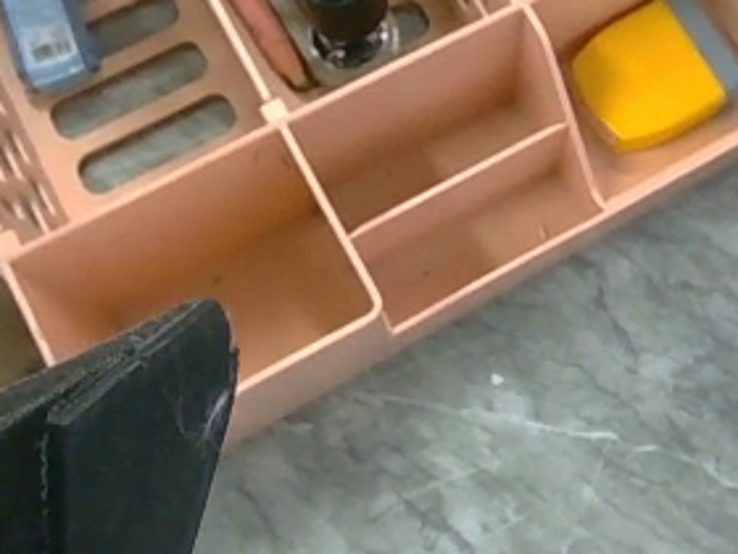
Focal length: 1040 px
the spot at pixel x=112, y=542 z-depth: 12 cm.
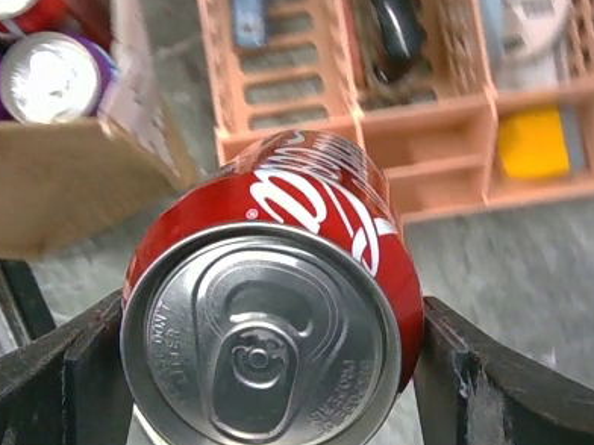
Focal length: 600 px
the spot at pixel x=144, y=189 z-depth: 40 cm.
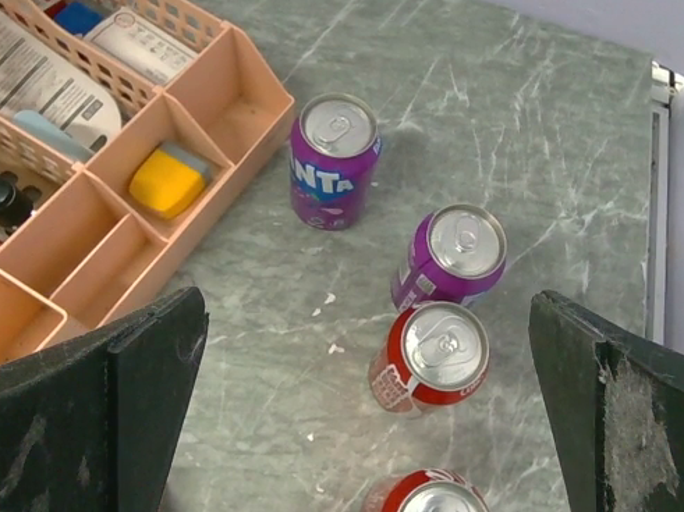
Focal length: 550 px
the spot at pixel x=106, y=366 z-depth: 10 cm.
